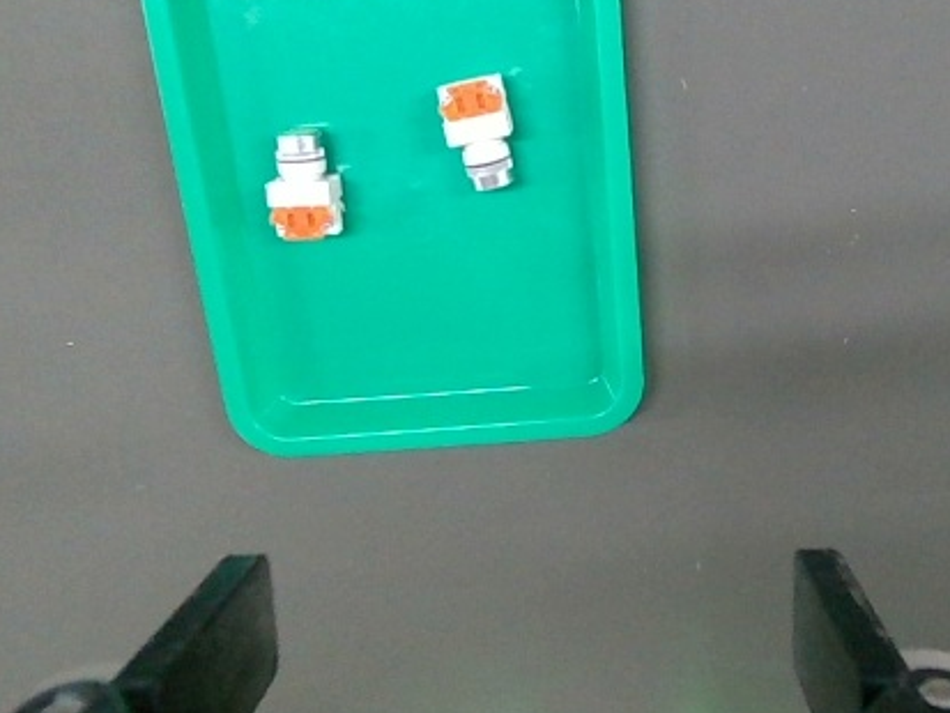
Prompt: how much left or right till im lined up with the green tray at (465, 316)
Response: About 7.2 centimeters to the left, I think.

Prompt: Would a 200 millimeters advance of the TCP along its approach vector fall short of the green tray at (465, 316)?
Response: Yes.

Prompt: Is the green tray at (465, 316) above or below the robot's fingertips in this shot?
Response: The green tray at (465, 316) appears above the robot's fingertips in the shot.

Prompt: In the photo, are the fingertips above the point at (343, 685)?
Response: Yes.

